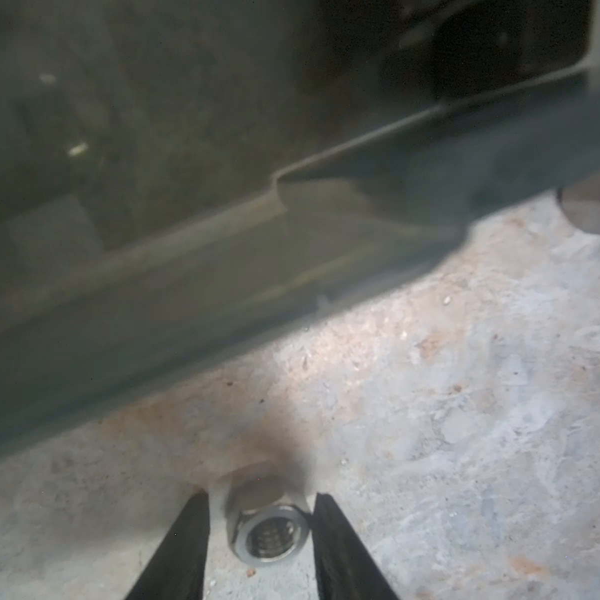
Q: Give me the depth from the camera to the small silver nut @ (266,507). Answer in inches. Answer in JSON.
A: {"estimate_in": 3.6}
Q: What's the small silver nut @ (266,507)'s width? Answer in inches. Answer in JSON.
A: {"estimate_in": 0.9}
